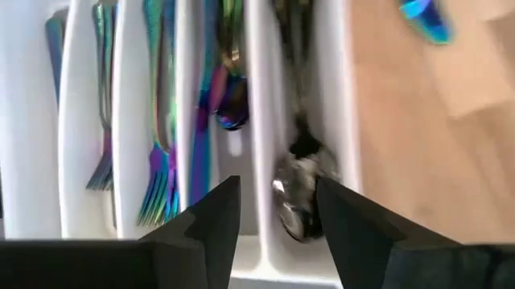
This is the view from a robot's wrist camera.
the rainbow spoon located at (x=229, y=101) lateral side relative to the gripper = left
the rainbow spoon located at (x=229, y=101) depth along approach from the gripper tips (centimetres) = 10
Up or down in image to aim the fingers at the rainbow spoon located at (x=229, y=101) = up
